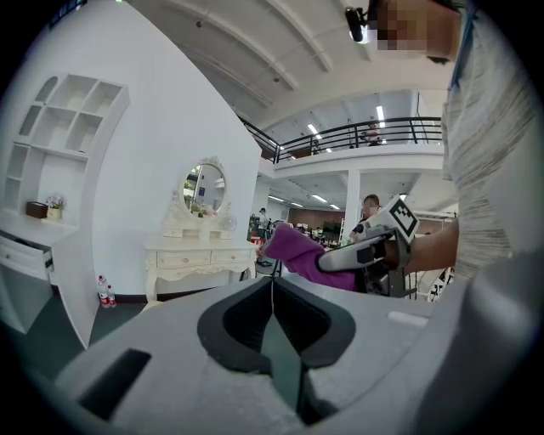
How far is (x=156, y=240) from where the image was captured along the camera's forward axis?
2.463ft

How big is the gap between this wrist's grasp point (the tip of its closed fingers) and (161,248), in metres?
0.936

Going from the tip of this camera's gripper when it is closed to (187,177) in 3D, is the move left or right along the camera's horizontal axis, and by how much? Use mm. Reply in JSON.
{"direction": "left", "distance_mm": 839}

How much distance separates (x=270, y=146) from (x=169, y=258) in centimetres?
423.8

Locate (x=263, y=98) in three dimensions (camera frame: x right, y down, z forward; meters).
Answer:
(-0.326, -4.345, 3.800)

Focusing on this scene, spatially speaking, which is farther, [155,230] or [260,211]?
[260,211]

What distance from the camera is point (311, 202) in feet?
17.150

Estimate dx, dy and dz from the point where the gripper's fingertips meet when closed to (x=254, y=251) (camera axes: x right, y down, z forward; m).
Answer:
(-0.190, 0.315, 1.143)

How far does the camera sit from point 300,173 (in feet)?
11.061

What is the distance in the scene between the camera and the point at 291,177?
3.691 metres

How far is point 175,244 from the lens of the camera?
812 mm

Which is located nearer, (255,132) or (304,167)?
(304,167)

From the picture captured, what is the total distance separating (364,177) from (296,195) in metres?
2.798

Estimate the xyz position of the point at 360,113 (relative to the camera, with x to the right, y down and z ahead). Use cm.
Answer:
(284.7, -330.4, 299.8)

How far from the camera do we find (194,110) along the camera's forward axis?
1.032m

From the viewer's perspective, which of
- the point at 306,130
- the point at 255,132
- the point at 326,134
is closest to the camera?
the point at 326,134

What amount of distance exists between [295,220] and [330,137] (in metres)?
3.762

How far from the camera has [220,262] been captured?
1016 millimetres

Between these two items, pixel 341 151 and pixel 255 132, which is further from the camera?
pixel 255 132

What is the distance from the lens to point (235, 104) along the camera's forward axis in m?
4.102

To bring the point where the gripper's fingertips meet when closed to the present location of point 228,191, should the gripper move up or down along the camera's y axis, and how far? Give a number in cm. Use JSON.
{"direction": "up", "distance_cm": 33.0}

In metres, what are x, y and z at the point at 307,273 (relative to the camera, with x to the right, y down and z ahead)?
(0.046, 0.078, 0.158)

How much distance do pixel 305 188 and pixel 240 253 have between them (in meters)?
4.244

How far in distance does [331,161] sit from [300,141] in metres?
1.715

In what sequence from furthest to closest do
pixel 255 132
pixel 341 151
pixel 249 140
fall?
pixel 255 132 > pixel 341 151 > pixel 249 140

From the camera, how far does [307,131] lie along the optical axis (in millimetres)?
4368

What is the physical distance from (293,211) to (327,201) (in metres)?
1.658
